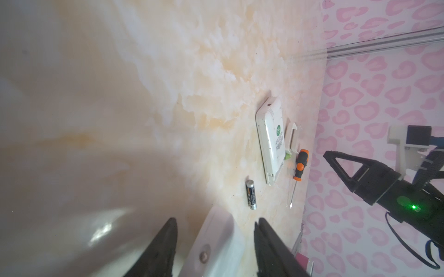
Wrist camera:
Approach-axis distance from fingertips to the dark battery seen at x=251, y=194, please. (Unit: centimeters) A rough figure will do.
9
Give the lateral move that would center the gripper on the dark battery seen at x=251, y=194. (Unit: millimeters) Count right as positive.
47
